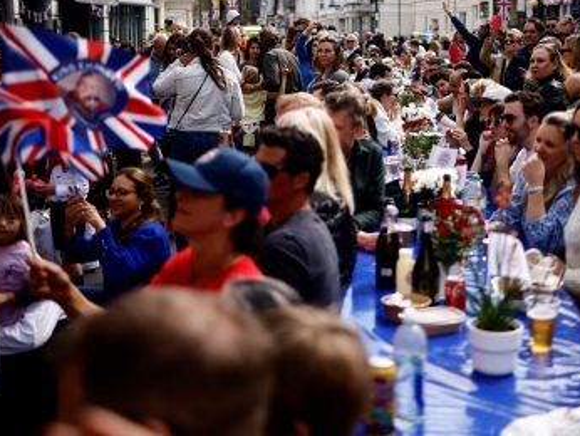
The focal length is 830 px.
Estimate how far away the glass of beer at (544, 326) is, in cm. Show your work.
Edges: (543, 292), (540, 354)
Physical span ≈ 25.6 cm
Apparent span = √((543 − 540)² + (354 − 292)²) = 62 px
Depth = focal length × physical span / apparent span = 830 × 25.6 / 62 = 342.7 cm
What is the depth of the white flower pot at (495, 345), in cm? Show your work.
Edges: (468, 335), (523, 335)
Physical span ≈ 21.3 cm
Apparent span = 523 − 468 = 55 px
Depth = focal length × physical span / apparent span = 830 × 21.3 / 55 = 321.4 cm
